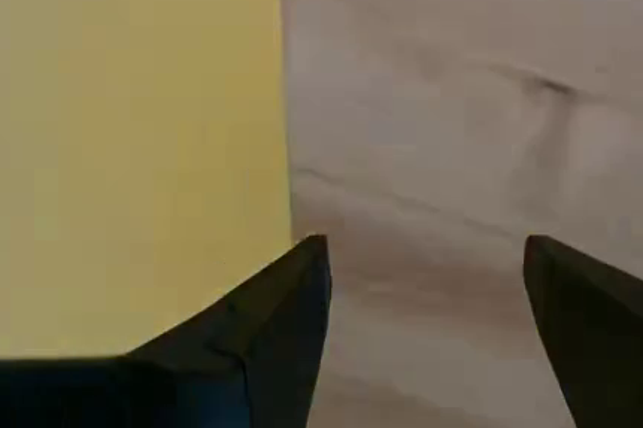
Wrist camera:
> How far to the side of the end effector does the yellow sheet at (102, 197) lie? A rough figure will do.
9cm to the left.
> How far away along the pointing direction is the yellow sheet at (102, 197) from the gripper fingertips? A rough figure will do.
Approximately 3cm.
